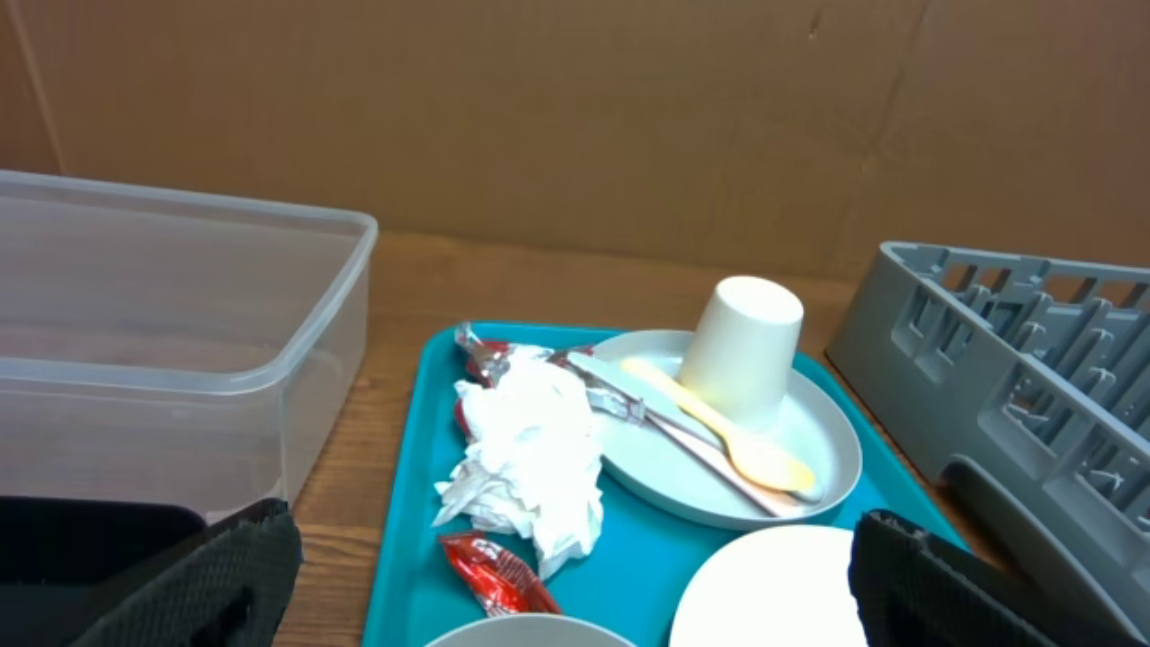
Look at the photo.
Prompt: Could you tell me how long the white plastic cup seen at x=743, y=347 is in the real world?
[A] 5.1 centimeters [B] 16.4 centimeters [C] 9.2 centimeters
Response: C

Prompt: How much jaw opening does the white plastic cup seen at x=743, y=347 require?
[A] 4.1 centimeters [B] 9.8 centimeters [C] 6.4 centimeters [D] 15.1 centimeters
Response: C

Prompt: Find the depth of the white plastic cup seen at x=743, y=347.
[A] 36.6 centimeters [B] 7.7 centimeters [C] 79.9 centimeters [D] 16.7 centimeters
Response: A

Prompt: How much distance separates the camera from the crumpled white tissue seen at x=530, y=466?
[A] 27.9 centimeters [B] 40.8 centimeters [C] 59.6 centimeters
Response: A

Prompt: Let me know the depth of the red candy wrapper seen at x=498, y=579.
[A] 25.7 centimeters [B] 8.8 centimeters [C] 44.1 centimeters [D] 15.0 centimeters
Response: A

